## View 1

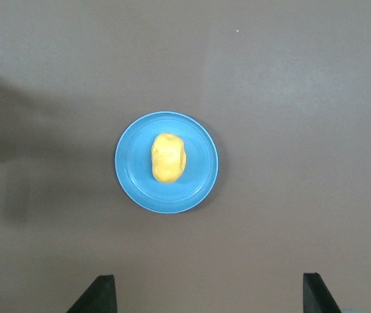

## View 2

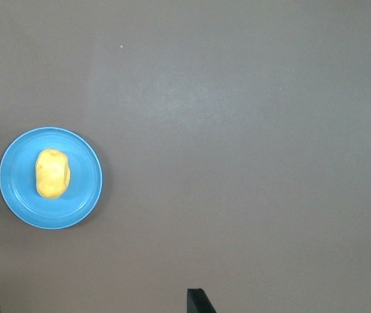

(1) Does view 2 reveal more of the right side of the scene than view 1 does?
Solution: yes
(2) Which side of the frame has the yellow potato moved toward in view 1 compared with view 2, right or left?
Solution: right
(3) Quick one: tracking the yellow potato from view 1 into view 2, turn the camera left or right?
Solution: left
